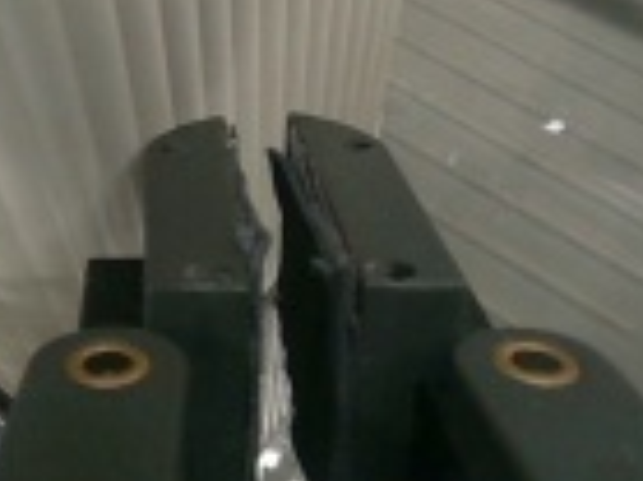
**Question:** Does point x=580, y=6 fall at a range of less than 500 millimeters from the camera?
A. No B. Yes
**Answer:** B

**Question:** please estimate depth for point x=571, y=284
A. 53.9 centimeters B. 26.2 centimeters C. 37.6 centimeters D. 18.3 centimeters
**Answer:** D

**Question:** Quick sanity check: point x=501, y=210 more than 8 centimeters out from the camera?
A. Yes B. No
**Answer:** A

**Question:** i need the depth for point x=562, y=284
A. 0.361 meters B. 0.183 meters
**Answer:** B

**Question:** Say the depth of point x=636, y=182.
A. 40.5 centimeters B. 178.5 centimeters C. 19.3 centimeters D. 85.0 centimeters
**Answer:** C

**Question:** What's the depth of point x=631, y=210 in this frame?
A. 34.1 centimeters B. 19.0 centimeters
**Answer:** B

